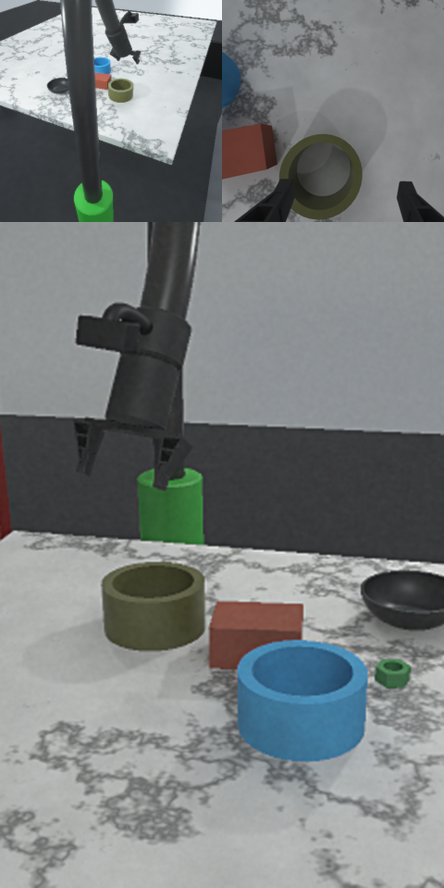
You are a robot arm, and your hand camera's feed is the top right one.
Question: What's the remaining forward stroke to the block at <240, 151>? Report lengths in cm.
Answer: 8.9 cm

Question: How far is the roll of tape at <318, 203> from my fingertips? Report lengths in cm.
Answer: 13.1 cm

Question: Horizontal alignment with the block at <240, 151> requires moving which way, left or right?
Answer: left

